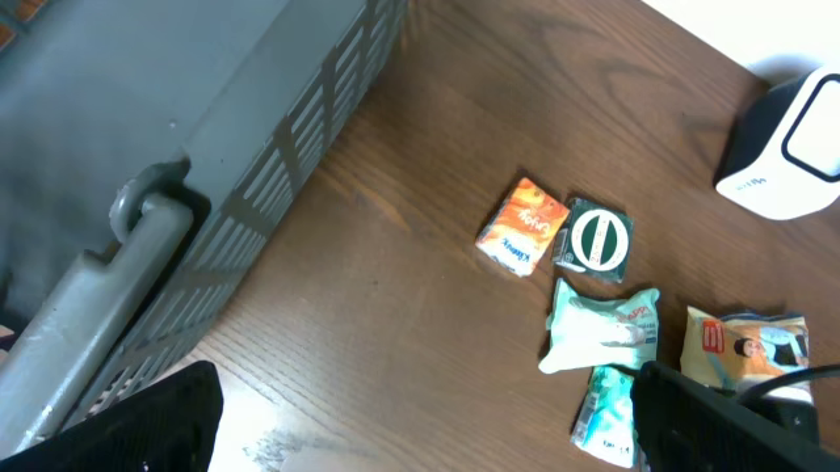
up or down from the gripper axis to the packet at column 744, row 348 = down
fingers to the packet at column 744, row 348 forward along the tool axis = 22 cm
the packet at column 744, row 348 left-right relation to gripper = right
